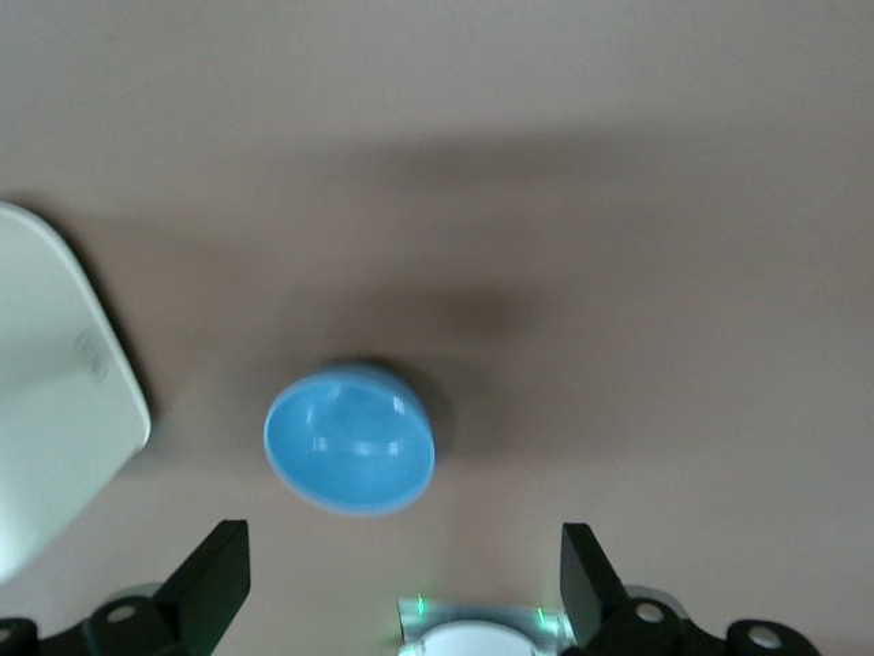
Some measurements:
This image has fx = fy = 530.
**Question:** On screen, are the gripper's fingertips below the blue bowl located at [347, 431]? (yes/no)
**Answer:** yes

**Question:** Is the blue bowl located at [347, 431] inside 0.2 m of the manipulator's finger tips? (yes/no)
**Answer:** no

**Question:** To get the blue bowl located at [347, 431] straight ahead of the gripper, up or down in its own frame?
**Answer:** down

